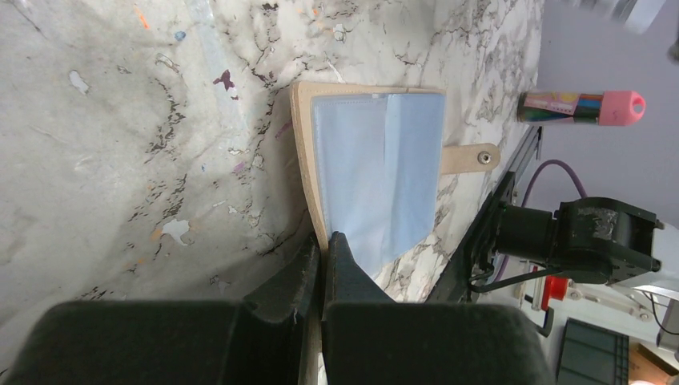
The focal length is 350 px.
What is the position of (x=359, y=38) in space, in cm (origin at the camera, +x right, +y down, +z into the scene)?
(0.7, -7.2, 15.7)

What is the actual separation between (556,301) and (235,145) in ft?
5.317

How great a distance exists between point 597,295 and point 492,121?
3.963ft

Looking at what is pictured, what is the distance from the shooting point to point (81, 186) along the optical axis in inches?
3.12

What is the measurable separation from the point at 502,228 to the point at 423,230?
0.215m

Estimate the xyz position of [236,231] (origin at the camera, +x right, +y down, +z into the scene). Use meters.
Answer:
(-0.036, 0.012, 0.118)

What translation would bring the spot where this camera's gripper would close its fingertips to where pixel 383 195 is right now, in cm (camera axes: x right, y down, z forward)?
(2.9, -1.9, 3.4)

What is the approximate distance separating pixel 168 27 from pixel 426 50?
165mm

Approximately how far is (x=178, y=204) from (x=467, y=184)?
0.289m

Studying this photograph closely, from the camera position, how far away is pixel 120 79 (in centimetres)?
8.2

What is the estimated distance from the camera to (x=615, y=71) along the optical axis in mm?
538

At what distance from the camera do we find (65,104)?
0.245ft

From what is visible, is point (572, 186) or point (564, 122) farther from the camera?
point (572, 186)

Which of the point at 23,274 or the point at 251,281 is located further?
the point at 251,281

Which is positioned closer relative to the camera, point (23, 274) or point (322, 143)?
point (23, 274)

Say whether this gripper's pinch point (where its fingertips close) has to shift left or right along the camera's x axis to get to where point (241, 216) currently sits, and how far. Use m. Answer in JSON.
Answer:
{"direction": "left", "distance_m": 0.027}

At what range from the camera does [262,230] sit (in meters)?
0.127

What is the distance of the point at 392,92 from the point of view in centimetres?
18.0

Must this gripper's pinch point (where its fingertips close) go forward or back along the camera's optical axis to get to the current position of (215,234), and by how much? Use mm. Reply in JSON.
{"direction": "back", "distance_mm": 38}

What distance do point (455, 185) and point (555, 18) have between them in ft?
1.414

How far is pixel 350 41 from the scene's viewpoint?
15.1 centimetres

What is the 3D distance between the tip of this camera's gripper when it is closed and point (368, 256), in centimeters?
4.0

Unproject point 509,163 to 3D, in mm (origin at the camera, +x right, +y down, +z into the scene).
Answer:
(238, -48, 494)

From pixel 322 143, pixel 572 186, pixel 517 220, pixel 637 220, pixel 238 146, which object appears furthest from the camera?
pixel 572 186

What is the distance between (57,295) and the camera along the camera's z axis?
0.259ft

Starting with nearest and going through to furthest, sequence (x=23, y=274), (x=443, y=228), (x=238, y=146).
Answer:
(x=23, y=274), (x=238, y=146), (x=443, y=228)

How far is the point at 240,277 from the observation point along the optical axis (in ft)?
0.403
